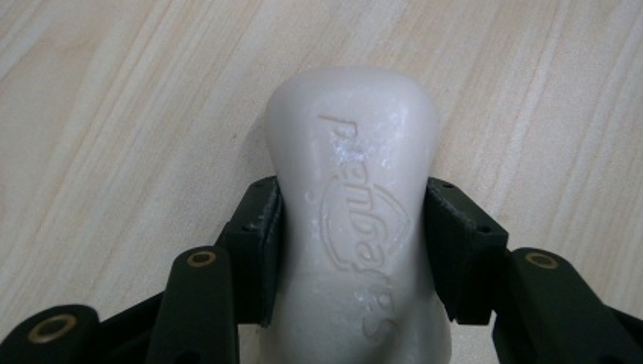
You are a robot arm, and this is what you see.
(1) Can you tell me which is farther away, the spot at pixel [517, 278] or the spot at pixel [135, 65]? Format: JSON
Solution: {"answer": "spot at pixel [135, 65]"}
(2) Out of the spot at pixel [337, 122] and the spot at pixel [554, 216], which is closer in? Format: JSON
Solution: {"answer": "spot at pixel [337, 122]"}
(3) Please report the distance between the lens and the spot at pixel [351, 311]. (Unit: mm) Format: JSON
Solution: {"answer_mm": 68}
(4) Range to the spot at pixel [607, 160] in mm? Format: JSON
Solution: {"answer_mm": 116}
(5) What distance separates the spot at pixel [146, 28] from the camera in mm? Format: JSON
Solution: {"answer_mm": 125}
